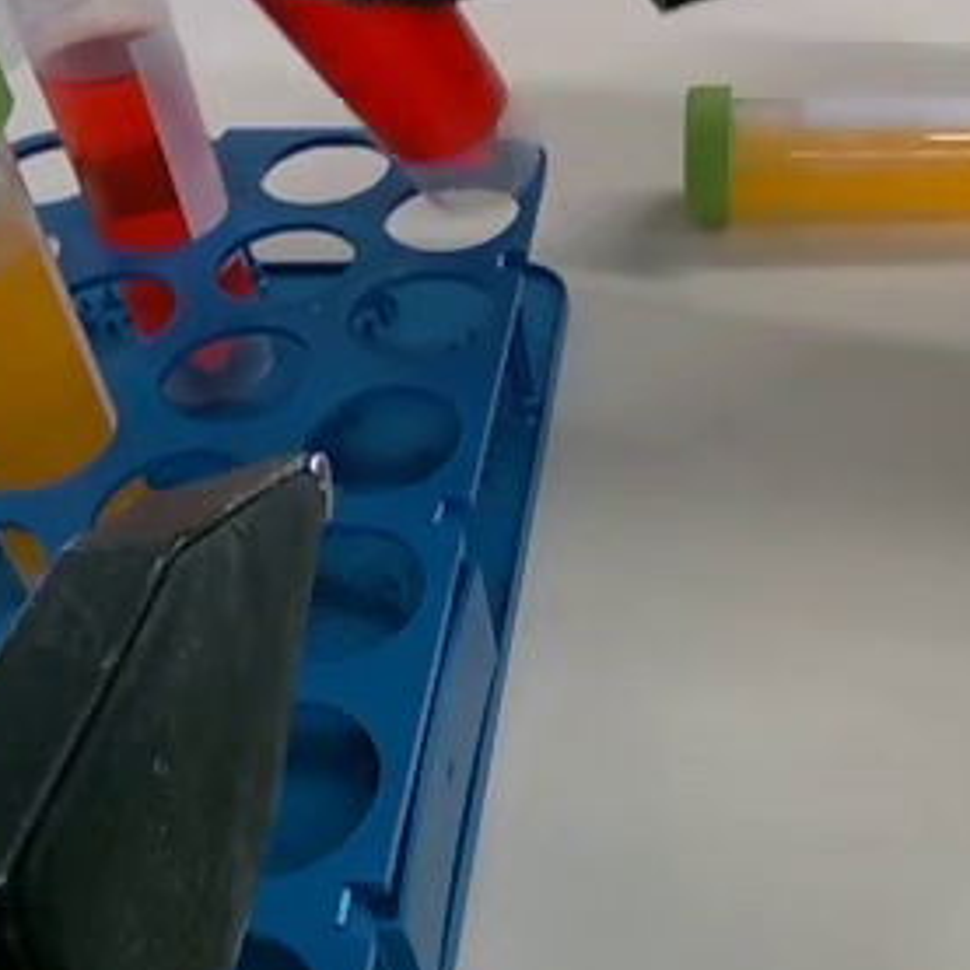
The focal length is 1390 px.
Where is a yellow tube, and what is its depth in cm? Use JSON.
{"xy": [905, 162], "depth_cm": 34.4}
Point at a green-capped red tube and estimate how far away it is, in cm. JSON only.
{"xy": [85, 50], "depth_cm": 25.6}
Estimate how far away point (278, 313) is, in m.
0.266
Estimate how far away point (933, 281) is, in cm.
34.0
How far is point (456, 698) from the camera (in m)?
0.217
